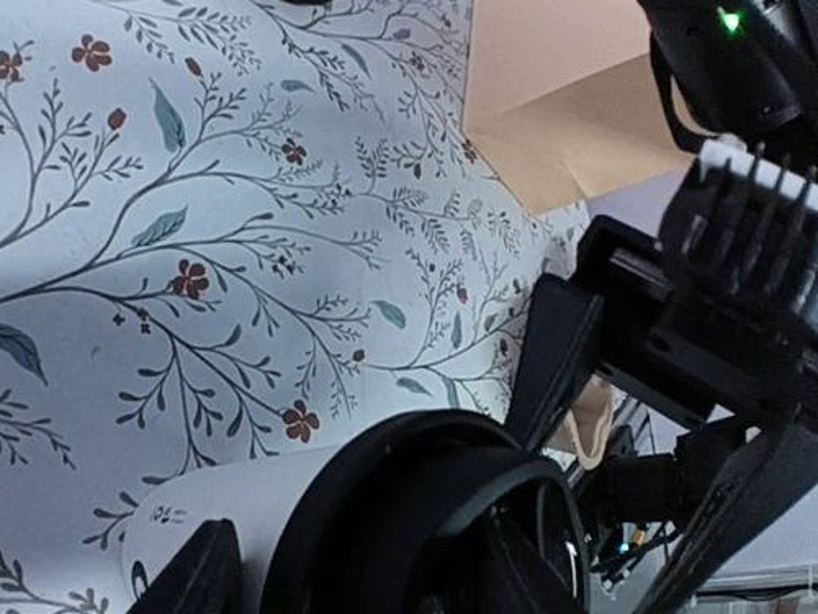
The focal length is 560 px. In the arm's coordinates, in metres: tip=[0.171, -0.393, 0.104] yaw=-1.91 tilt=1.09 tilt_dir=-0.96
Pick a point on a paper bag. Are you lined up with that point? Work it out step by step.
Paper bag: pixel (565, 117)
Going straight down, the gripper lands at: (357, 548)
Gap right in the picture: about 0.242 m
Gap up in the picture: about 0.238 m
Picture right, in the arm's axes = (cos(yaw), sin(yaw)) = (cos(-1.91), sin(-1.91)) = (-0.333, -0.943)
Picture up, in the arm's axes = (-sin(yaw), cos(yaw)) = (0.943, -0.333)
Move = gap right * picture right + gap up * picture up = 0.242 * (-0.333, -0.943) + 0.238 * (0.943, -0.333) = (0.144, -0.307) m
Goal = tip + move = (0.171, -0.393) + (0.144, -0.307) = (0.315, -0.700) m
Length of the move = sqrt(0.144^2 + (-0.307)^2) = 0.339 m
Lined up (within 0.02 m)? 0.339 >= 0.02, so no
